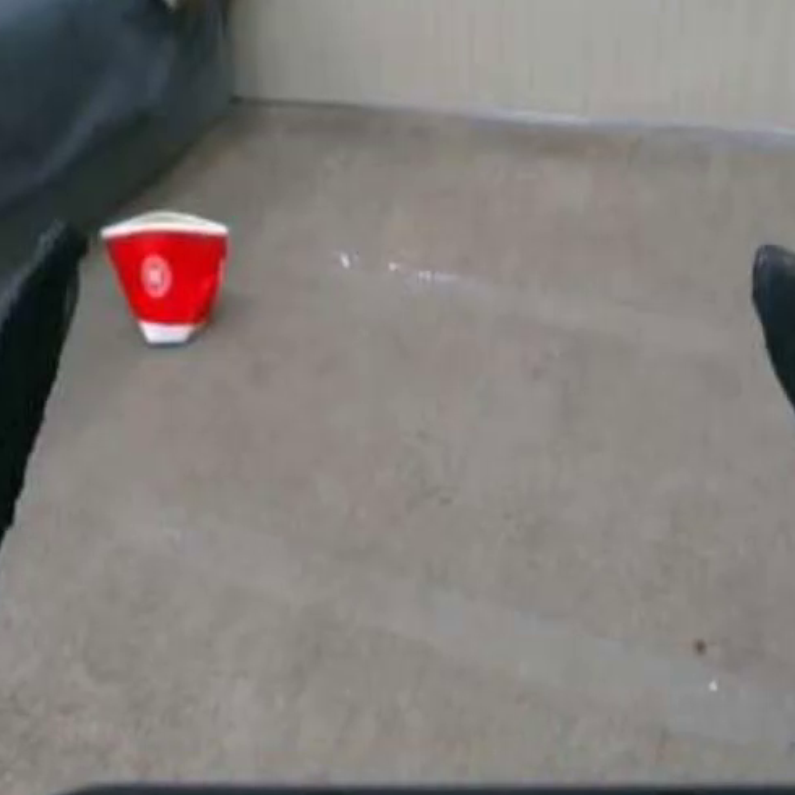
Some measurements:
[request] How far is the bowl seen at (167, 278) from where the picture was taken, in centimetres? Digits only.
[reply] 92.4
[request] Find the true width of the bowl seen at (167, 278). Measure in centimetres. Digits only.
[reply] 12.9
